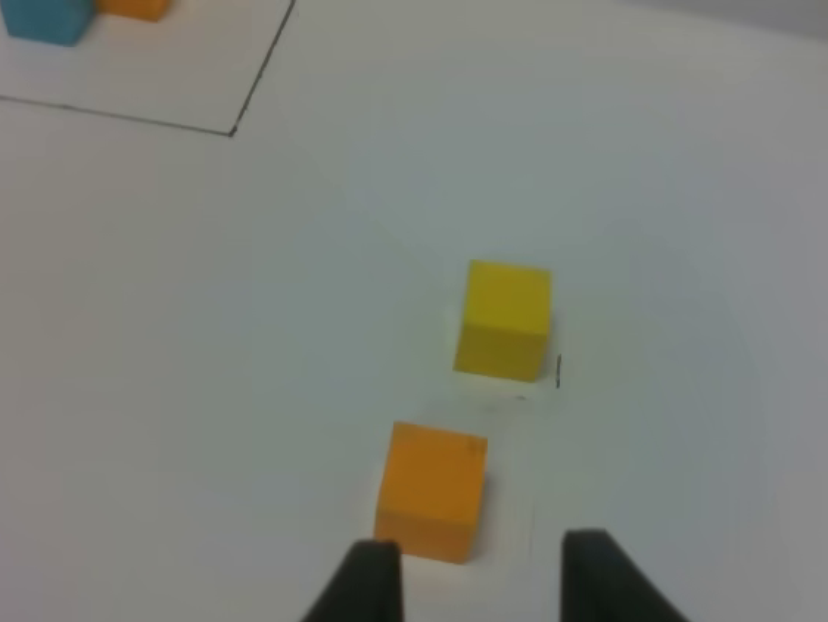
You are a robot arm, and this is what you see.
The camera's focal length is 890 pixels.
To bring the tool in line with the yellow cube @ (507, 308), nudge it right.
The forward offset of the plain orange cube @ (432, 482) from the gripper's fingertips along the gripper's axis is 20.9 cm.
